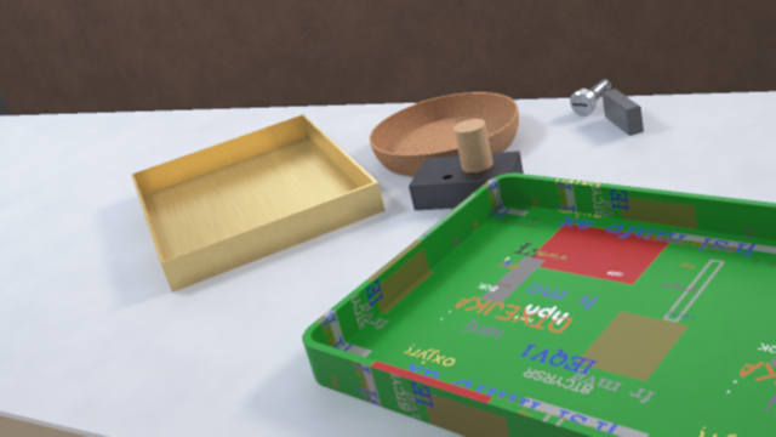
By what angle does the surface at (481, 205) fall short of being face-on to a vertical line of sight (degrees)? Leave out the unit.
90
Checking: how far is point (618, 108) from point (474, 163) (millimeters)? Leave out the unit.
145
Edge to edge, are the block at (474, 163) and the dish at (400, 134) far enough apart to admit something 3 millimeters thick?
Yes
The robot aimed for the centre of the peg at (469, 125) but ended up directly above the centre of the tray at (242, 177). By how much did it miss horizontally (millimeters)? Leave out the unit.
216
